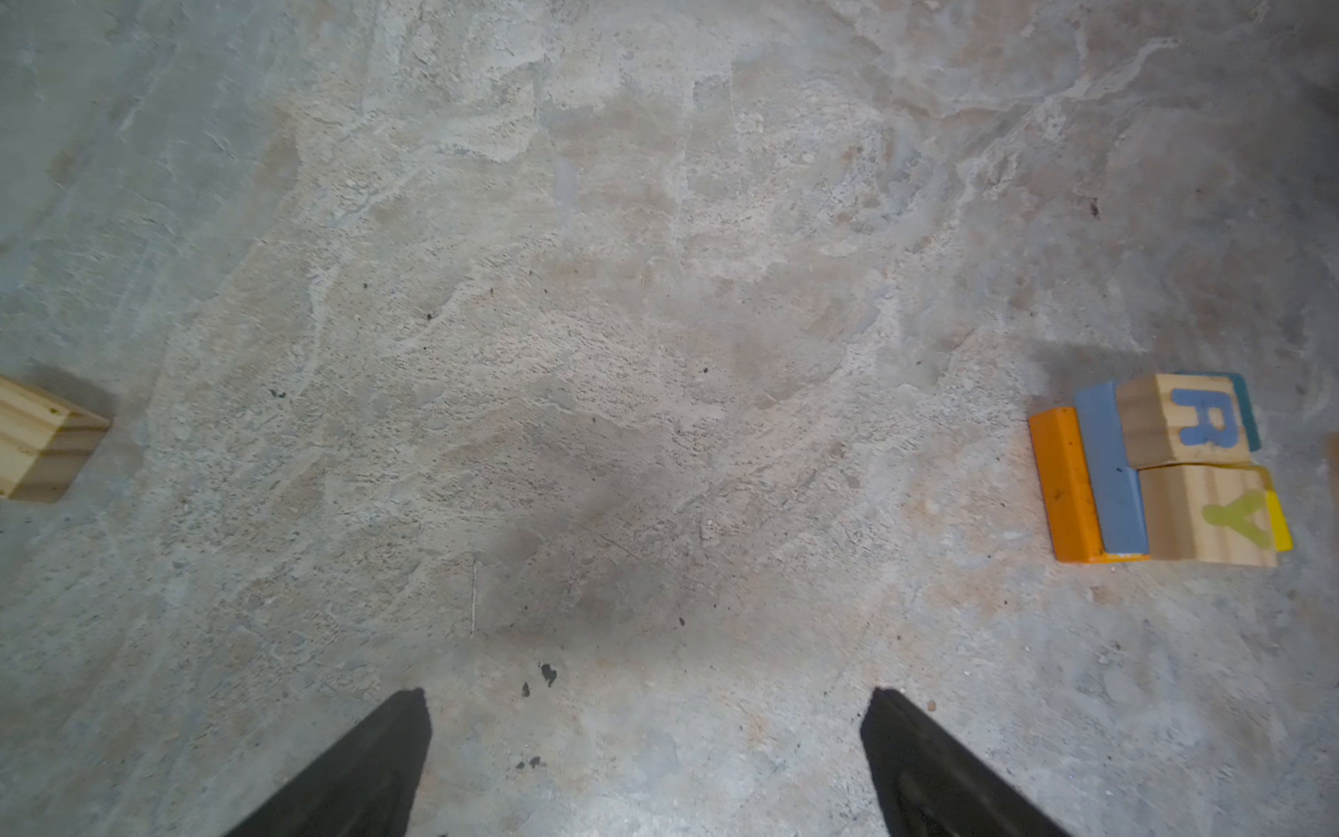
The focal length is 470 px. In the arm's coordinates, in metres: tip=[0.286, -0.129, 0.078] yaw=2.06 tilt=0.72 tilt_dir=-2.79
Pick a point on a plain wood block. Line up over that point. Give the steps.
Plain wood block: pixel (1197, 510)
Where the gripper would land: (617, 654)
Gap right in the image ≈ 0.185 m
Gap up in the image ≈ 0.044 m
Image right, in the arm's axes = (cos(yaw), sin(yaw)) = (cos(2.06), sin(2.06)) = (-0.470, 0.883)
Image up, in the arm's axes = (-sin(yaw), cos(yaw)) = (-0.883, -0.470)
Move = gap right · image right + gap up · image up = 0.185 · (-0.470, 0.883) + 0.044 · (-0.883, -0.470) = (-0.126, 0.143) m
New position = tip + move = (0.286, -0.129) + (-0.126, 0.143) = (0.160, 0.014) m
Length of the move = √((-0.126)² + 0.143²) = 0.191 m
Already lined up (within 0.02 m)? 0.191 ≥ 0.02, so no
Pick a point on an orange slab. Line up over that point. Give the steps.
Orange slab: pixel (1057, 443)
Where the gripper would land: (617, 654)
Gap right in the image ≈ 0.177 m
Gap up in the image ≈ 0.072 m
Image right, in the arm's axes = (cos(yaw), sin(yaw)) = (cos(2.06), sin(2.06)) = (-0.470, 0.883)
Image up, in the arm's axes = (-sin(yaw), cos(yaw)) = (-0.883, -0.470)
Move = gap right · image right + gap up · image up = 0.177 · (-0.470, 0.883) + 0.072 · (-0.883, -0.470) = (-0.147, 0.122) m
New position = tip + move = (0.286, -0.129) + (-0.147, 0.122) = (0.139, -0.007) m
Length of the move = √((-0.147)² + 0.122²) = 0.191 m
Already lined up (within 0.02 m)? 0.191 ≥ 0.02, so no
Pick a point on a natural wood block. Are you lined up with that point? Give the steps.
Natural wood block: pixel (1183, 425)
Where the gripper would land: (617, 654)
Gap right in the image ≈ 0.188 m
Gap up in the image ≈ 0.070 m
Image right, in the arm's axes = (cos(yaw), sin(yaw)) = (cos(2.06), sin(2.06)) = (-0.470, 0.883)
Image up, in the arm's axes = (-sin(yaw), cos(yaw)) = (-0.883, -0.470)
Move = gap right · image right + gap up · image up = 0.188 · (-0.470, 0.883) + 0.070 · (-0.883, -0.470) = (-0.150, 0.133) m
New position = tip + move = (0.286, -0.129) + (-0.150, 0.133) = (0.136, 0.004) m
Length of the move = √((-0.150)² + 0.133²) = 0.200 m
Lined up (within 0.02 m)? 0.200 ≥ 0.02, so no
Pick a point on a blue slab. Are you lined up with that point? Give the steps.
Blue slab: pixel (1118, 495)
Where the gripper would land: (617, 654)
Gap right in the image ≈ 0.183 m
Gap up in the image ≈ 0.051 m
Image right, in the arm's axes = (cos(yaw), sin(yaw)) = (cos(2.06), sin(2.06)) = (-0.470, 0.883)
Image up, in the arm's axes = (-sin(yaw), cos(yaw)) = (-0.883, -0.470)
Move = gap right · image right + gap up · image up = 0.183 · (-0.470, 0.883) + 0.051 · (-0.883, -0.470) = (-0.131, 0.138) m
New position = tip + move = (0.286, -0.129) + (-0.131, 0.138) = (0.155, 0.009) m
Length of the move = √((-0.131)² + 0.138²) = 0.190 m
Lined up (within 0.02 m)? 0.190 ≥ 0.02, so no
